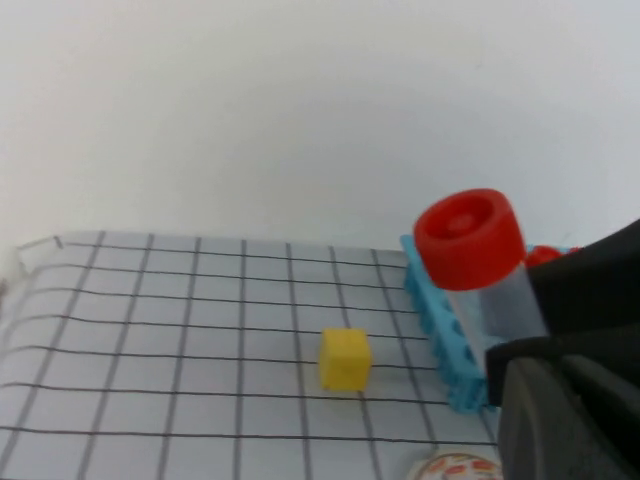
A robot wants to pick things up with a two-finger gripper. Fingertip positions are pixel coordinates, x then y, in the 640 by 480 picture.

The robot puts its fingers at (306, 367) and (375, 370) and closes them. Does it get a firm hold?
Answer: Yes

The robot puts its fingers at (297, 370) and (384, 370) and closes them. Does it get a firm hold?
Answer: Yes

